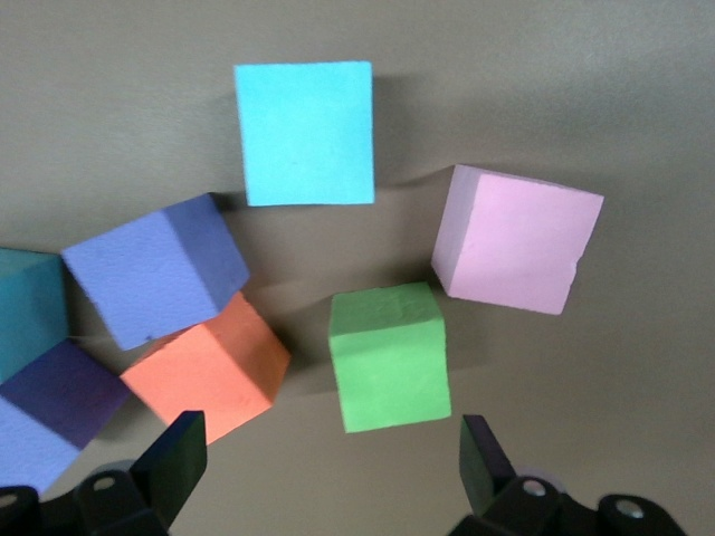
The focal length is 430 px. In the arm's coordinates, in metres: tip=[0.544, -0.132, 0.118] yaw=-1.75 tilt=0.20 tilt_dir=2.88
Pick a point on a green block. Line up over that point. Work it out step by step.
Green block: pixel (388, 343)
Where the gripper would land: (343, 355)
Error right in the image ≈ 0.024 m
Error up in the image ≈ 0.006 m
Image right, in the arm's axes = (cos(yaw), sin(yaw)) = (cos(-1.75), sin(-1.75)) = (-0.178, -0.984)
Image up, in the arm's axes = (-sin(yaw), cos(yaw)) = (0.984, -0.178)
Move = error right · image right + error up · image up = 0.024 · (-0.178, -0.984) + 0.006 · (0.984, -0.178) = (0.002, -0.025) m
New position = tip + move = (0.544, -0.132) + (0.002, -0.025) = (0.546, -0.157) m
Distance to move = √(0.002² + (-0.025)²) = 0.025 m
Lined up to begin with (within 0.02 m)? 0.025 ≥ 0.02, so no
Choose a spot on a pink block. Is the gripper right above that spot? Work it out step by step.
Pink block: pixel (515, 233)
Where the gripper would land: (343, 355)
Error right in the image ≈ 0.085 m
Error up in the image ≈ 0.064 m
Image right, in the arm's axes = (cos(yaw), sin(yaw)) = (cos(-1.75), sin(-1.75)) = (-0.178, -0.984)
Image up, in the arm's axes = (-sin(yaw), cos(yaw)) = (0.984, -0.178)
Move = error right · image right + error up · image up = 0.085 · (-0.178, -0.984) + 0.064 · (0.984, -0.178) = (0.048, -0.095) m
New position = tip + move = (0.544, -0.132) + (0.048, -0.095) = (0.592, -0.227) m
Distance to move = √(0.048² + (-0.095)²) = 0.106 m
Lined up (within 0.02 m)? 0.106 ≥ 0.02, so no
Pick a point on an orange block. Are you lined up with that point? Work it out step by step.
Orange block: pixel (221, 367)
Where the gripper would land: (343, 355)
Error right in the image ≈ -0.066 m
Error up in the image ≈ -0.008 m
Image right, in the arm's axes = (cos(yaw), sin(yaw)) = (cos(-1.75), sin(-1.75)) = (-0.178, -0.984)
Image up, in the arm's axes = (-sin(yaw), cos(yaw)) = (0.984, -0.178)
Move = error right · image right + error up · image up = -0.066 · (-0.178, -0.984) + (-0.008) · (0.984, -0.178) = (0.004, 0.066) m
New position = tip + move = (0.544, -0.132) + (0.004, 0.066) = (0.548, -0.066) m
Distance to move = √(0.004² + 0.066²) = 0.066 m
Lined up (within 0.02 m)? 0.066 ≥ 0.02, so no
